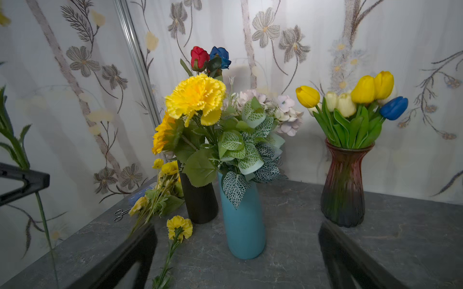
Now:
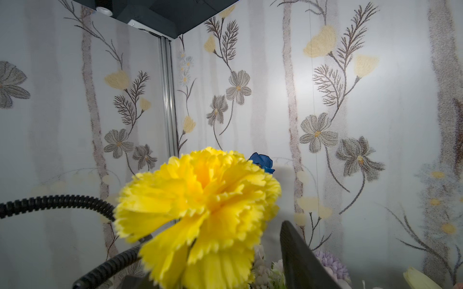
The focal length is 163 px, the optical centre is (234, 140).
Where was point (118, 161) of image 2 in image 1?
[88, 80]
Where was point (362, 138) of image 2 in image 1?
[296, 26]
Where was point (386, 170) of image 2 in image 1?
[311, 51]
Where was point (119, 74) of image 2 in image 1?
out of view
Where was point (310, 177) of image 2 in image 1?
[261, 69]
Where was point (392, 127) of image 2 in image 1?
[316, 13]
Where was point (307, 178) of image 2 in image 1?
[259, 71]
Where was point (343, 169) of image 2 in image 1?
[284, 57]
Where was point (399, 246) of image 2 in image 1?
hidden
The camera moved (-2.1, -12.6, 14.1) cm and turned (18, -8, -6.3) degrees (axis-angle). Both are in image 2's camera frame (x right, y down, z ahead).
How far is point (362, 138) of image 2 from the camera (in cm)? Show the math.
Same point in image 1: (296, 26)
Lens distortion: small, but non-square pixels can throw off triangulation
Depth by eye ~ 39.2 cm
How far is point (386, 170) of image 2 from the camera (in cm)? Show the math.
Same point in image 1: (311, 51)
Lens distortion: small, but non-square pixels can throw off triangulation
Depth by eye ~ 36.9 cm
